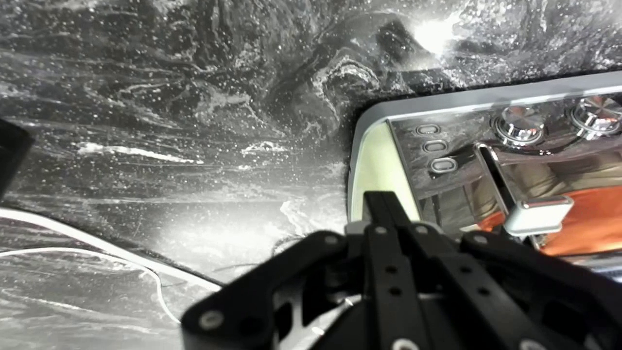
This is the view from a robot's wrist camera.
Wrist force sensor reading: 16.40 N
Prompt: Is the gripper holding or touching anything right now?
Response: I can't see anything held in the gripper, though its black parts overlap the edge of the shiny appliance in view, so I can't tell if they touch.

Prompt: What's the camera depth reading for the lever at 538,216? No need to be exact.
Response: About 9 in from the camera.

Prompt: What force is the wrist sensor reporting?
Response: The wrist force sensor is reporting 16.40 N.

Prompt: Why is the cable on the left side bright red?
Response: The cable on the left isn't red; it is white.

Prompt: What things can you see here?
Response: I can see a shiny metal appliance that looks like a toaster, white cables, a black gripper and part of a dark object on a marbled dark surface.

